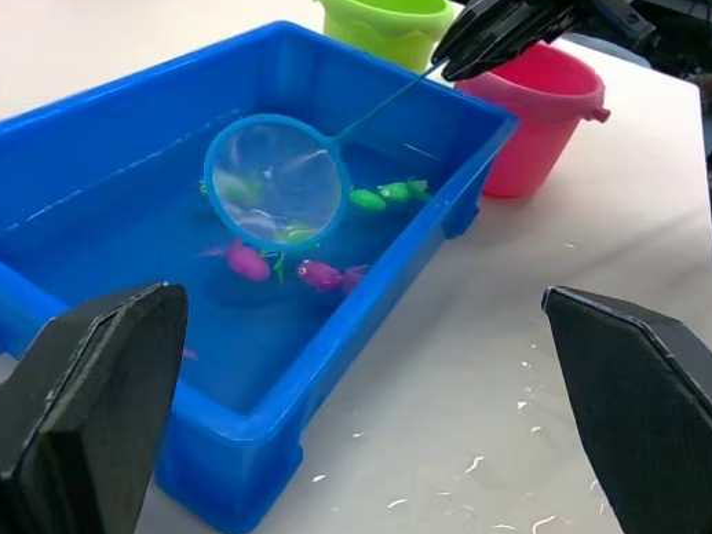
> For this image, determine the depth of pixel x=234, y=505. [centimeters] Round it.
20 cm
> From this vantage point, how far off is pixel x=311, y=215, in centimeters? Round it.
29 cm
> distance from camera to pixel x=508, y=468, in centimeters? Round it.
26 cm
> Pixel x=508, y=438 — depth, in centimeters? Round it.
27 cm
